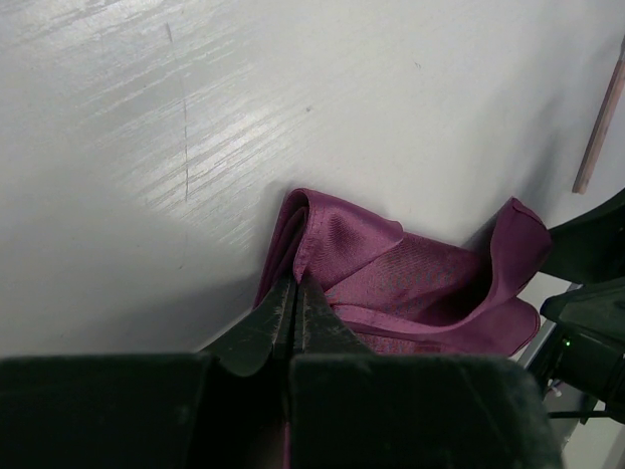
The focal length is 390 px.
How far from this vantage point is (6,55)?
8.1 cm

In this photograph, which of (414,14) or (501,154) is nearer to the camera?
(414,14)

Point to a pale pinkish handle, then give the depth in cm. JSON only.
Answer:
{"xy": [602, 116], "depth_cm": 34.2}

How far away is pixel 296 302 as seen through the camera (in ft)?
0.368

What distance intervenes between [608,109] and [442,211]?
9.64 inches

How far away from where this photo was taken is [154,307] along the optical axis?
0.396ft

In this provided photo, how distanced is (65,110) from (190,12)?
4.0 centimetres

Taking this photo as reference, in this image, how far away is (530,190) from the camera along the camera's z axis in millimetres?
291

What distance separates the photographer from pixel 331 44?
0.134m

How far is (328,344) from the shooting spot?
81mm

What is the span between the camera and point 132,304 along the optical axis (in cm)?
11.6

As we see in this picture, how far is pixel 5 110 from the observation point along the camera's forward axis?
8.4 centimetres

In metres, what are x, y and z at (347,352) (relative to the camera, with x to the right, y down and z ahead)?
(0.007, 0.023, 0.077)

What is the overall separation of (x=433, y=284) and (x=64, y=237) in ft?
0.574

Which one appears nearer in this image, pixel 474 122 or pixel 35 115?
pixel 35 115

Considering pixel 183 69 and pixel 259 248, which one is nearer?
pixel 183 69

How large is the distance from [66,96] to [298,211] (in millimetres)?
76

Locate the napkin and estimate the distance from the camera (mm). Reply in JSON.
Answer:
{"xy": [392, 274], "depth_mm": 189}

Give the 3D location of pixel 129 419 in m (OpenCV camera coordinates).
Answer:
(-0.014, 0.015, 0.031)
